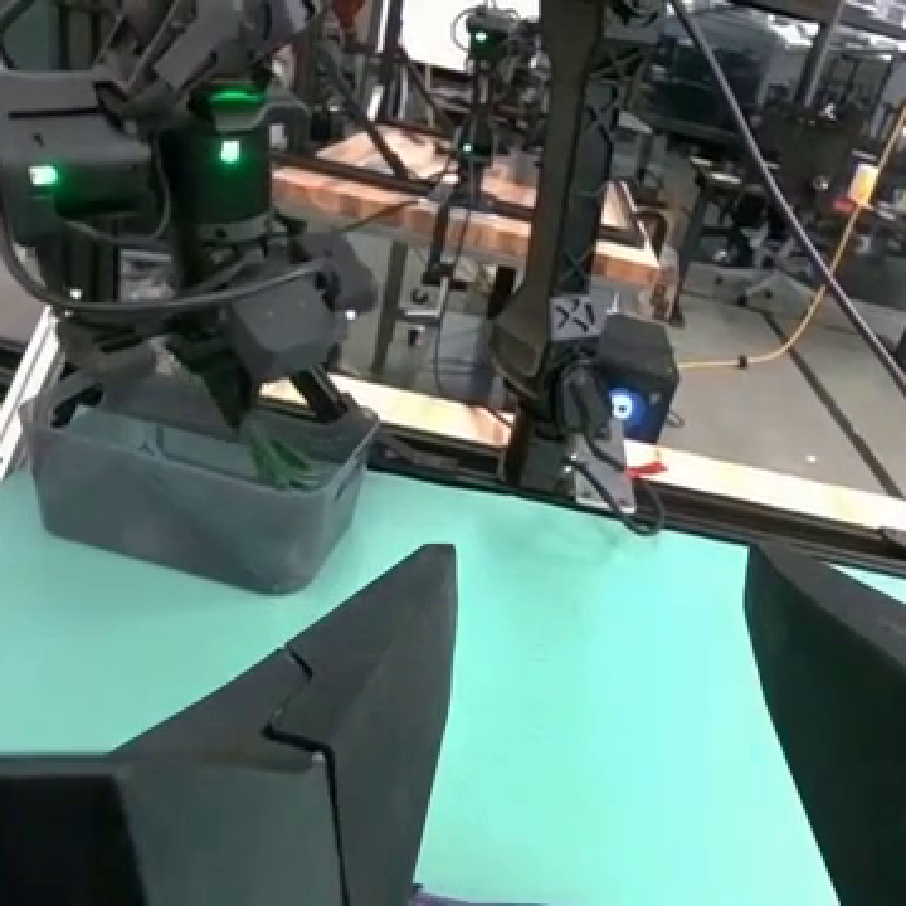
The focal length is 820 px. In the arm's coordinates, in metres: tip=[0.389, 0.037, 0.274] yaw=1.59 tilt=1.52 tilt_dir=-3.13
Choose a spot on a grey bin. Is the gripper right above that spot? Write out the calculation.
Grey bin: at (197, 517)
Spot straight below the gripper: below the picture
Error right in the picture: about -0.170 m
Error up in the picture: about 0.319 m
Picture right, in the arm's axes = (cos(yaw), sin(yaw)) = (cos(1.59), sin(1.59)) = (-0.019, 1.000)
Picture up, in the arm's axes = (-sin(yaw), cos(yaw)) = (-1.000, -0.019)
Move = error right * picture right + error up * picture up = -0.170 * (-0.019, 1.000) + 0.319 * (-1.000, -0.019) = (-0.316, -0.176) m
Goal = tip + move = (0.389, 0.037) + (-0.316, -0.176) = (0.073, -0.139) m
Distance to move = sqrt((-0.316)^2 + (-0.176)^2) = 0.362 m
Lined up (within 0.02 m)? 0.362 >= 0.02, so no
